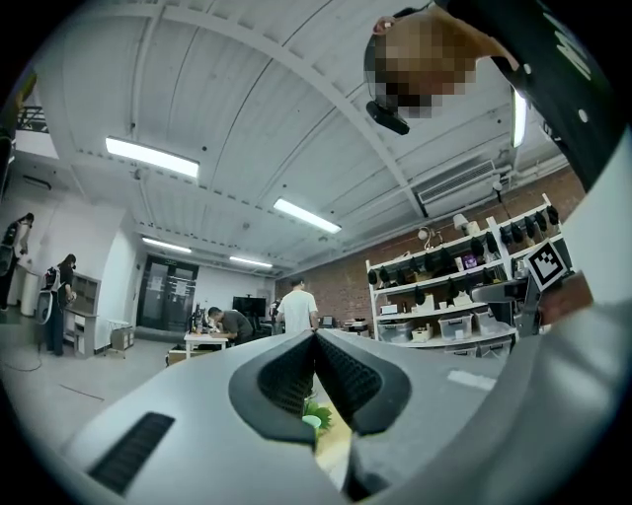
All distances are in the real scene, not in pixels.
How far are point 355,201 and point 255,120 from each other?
189.9 centimetres

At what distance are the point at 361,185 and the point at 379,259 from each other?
1700 millimetres

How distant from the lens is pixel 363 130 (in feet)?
3.875

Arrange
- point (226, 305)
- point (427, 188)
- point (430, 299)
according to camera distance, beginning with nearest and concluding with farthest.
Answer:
point (430, 299) < point (427, 188) < point (226, 305)

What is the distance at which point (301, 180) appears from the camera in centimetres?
202.1

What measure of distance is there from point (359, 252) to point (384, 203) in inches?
55.02

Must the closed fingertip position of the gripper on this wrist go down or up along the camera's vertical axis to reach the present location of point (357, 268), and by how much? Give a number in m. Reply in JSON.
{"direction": "down", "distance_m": 0.303}

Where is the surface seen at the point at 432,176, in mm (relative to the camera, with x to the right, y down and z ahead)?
(1644, -1099, 1638)

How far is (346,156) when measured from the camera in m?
1.654

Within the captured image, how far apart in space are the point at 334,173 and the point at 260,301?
5.094m

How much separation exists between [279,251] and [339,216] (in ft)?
7.256

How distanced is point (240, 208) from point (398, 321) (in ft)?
10.734

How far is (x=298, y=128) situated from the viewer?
1.314 m

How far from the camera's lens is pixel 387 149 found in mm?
1521

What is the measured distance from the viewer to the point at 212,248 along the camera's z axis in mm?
3605

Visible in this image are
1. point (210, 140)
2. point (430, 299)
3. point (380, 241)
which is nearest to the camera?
point (210, 140)

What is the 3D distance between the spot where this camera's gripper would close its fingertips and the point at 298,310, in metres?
1.835

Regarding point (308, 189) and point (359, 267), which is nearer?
point (308, 189)

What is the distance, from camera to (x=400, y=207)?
257.2 centimetres

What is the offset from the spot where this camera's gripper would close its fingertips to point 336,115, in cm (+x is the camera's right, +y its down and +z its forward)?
(20.9, -146.4, 107.9)

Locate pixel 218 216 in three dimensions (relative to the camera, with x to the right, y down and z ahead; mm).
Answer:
(-1904, -747, 2618)

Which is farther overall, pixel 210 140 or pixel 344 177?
pixel 344 177

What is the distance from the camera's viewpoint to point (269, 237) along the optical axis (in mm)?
3520

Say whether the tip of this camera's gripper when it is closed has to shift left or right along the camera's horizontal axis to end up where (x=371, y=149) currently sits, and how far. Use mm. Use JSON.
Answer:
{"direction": "right", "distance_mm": 688}

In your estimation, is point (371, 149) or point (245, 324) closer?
point (371, 149)

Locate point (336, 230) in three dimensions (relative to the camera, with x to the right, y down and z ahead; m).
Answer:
(0.370, -0.413, 2.553)

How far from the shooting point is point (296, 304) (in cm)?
183.0
